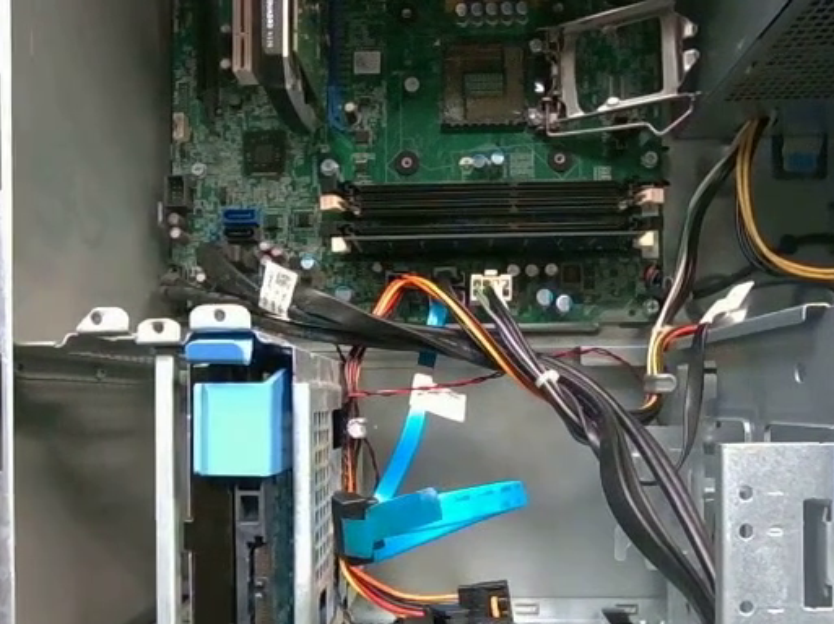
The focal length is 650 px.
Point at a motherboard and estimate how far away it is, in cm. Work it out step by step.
Location: (363, 142)
Edges: (173, 148), (664, 164)
Span in the image = sqrt((664 - 173)**2 + (164 - 148)**2) = 491 px
Actual span ~ 24.3 cm
Distance from the camera = focal length * actual span / span in the image = 650 * 24.3 / 491 = 32.2 cm
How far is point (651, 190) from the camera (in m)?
0.293
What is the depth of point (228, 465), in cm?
18.1
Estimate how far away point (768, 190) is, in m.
0.318
